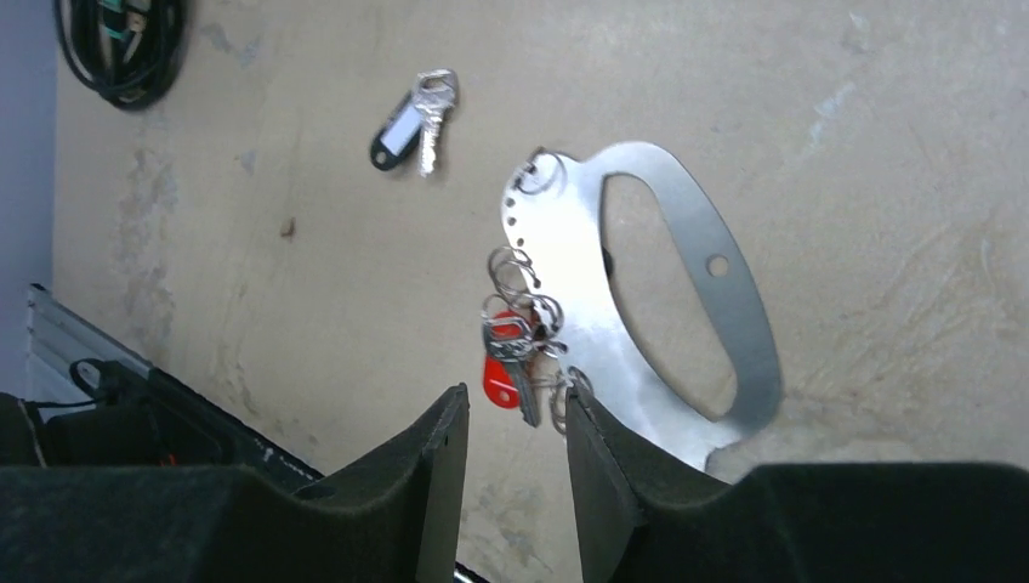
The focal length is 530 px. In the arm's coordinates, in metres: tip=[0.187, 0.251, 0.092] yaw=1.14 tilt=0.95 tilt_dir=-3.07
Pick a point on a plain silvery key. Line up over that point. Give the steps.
Plain silvery key: pixel (433, 94)
Where the gripper would land: (625, 360)
Error right in the picture: about -0.098 m
Error up in the picture: about 0.123 m
Picture right, in the arm's axes = (cos(yaw), sin(yaw)) = (cos(1.14), sin(1.14)) = (0.418, 0.909)
Picture up, in the arm's axes = (-sin(yaw), cos(yaw)) = (-0.909, 0.418)
Move = error right * picture right + error up * picture up = -0.098 * (0.418, 0.909) + 0.123 * (-0.909, 0.418) = (-0.153, -0.038) m
Target = tip + move = (0.187, 0.251) + (-0.153, -0.038) = (0.034, 0.213) m
Distance to move = sqrt((-0.153)^2 + (-0.038)^2) = 0.158 m
Lined up before moving (within 0.02 m)? 0.158 >= 0.02, so no
